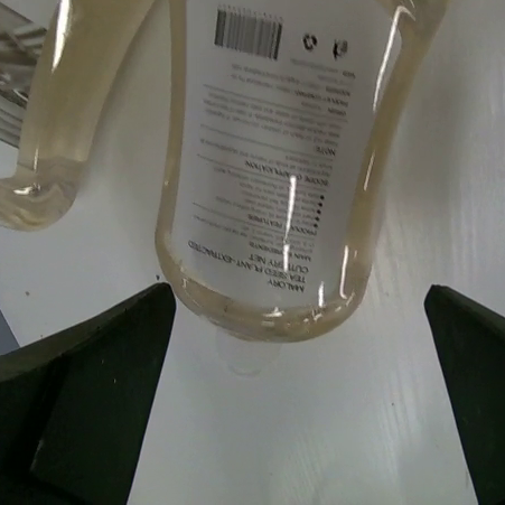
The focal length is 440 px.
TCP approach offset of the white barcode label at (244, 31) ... 4.5cm
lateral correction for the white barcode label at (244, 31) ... Left
